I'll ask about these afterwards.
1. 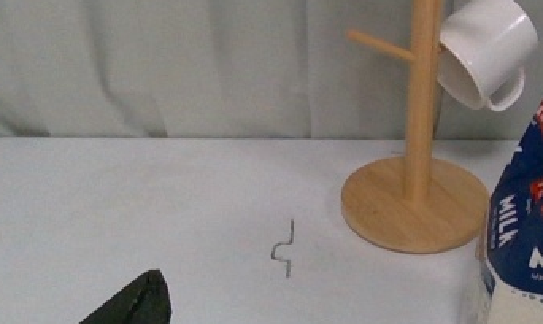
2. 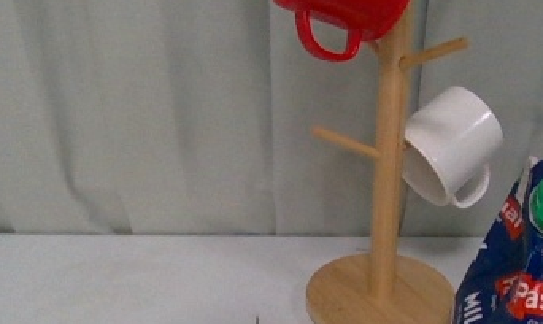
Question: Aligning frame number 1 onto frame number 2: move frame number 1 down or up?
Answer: down

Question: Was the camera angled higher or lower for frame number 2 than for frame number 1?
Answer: higher

